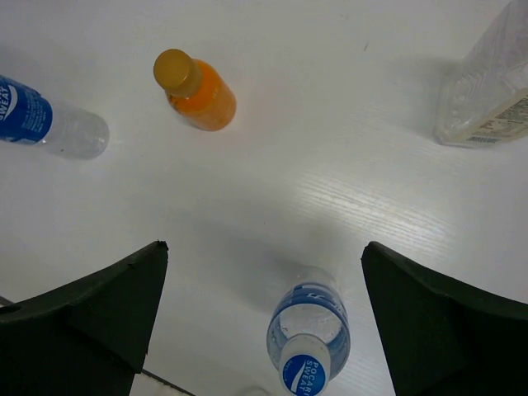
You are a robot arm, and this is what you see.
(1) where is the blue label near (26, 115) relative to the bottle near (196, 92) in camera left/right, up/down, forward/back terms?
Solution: Left: 17.0 centimeters, down: 2.3 centimeters and back: 0.5 centimeters.
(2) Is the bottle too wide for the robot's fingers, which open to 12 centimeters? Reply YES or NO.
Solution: NO.
